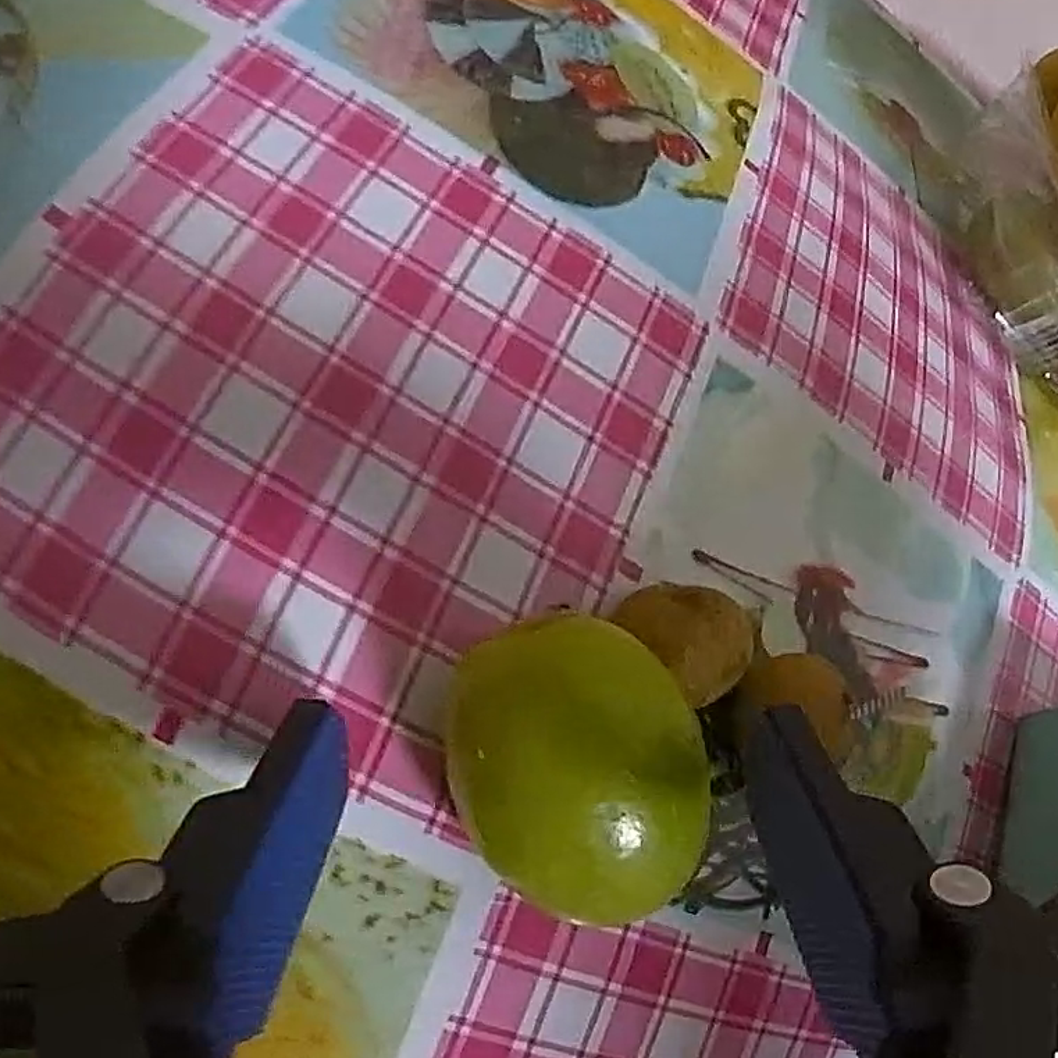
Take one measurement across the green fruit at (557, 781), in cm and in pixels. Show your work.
Real size ≈ 3.8 cm
Edge pixels: (466, 827), (693, 714)
Apparent size = sqrt((693 - 466)^2 + (827 - 714)^2) = 254 px
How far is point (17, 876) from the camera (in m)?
0.100
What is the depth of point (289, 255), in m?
0.152
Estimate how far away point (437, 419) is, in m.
0.158
